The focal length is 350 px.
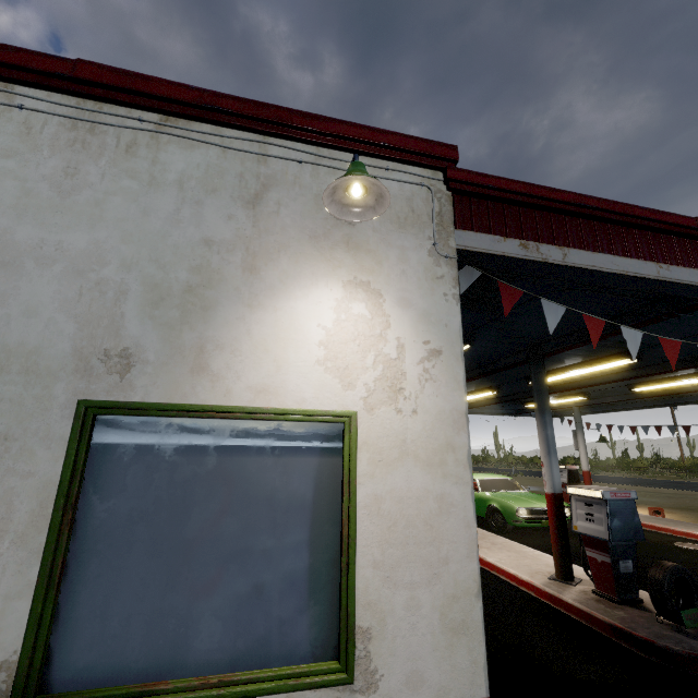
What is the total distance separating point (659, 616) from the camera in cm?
450

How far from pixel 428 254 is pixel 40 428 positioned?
2.95 metres

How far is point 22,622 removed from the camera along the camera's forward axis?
181 centimetres

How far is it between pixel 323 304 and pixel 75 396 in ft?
5.51

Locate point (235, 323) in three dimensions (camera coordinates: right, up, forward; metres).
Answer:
(-0.80, 0.18, 2.46)

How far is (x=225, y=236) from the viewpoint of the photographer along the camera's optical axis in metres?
2.62

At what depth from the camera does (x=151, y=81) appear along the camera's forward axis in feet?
8.91

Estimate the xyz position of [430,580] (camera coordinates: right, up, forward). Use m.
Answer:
(0.54, -1.54, 2.31)

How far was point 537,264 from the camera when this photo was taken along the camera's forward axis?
333cm

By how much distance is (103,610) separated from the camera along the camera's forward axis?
1.93m

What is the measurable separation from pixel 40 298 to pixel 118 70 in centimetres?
188

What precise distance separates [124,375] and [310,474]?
1.36 meters

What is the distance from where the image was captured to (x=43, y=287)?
2240mm

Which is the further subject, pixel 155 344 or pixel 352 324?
pixel 352 324

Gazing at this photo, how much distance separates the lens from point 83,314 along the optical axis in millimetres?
2252

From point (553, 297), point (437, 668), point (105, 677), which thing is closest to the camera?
point (105, 677)

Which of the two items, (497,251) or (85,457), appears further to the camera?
(497,251)

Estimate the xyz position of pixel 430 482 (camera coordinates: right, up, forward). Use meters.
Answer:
(0.58, -0.95, 2.49)

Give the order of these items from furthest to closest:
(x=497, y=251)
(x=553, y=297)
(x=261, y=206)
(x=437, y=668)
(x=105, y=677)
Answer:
(x=553, y=297)
(x=497, y=251)
(x=261, y=206)
(x=437, y=668)
(x=105, y=677)

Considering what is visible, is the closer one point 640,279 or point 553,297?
point 640,279

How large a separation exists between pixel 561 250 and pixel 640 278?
98 centimetres

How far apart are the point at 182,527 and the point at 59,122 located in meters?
2.99

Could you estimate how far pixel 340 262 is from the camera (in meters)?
2.79
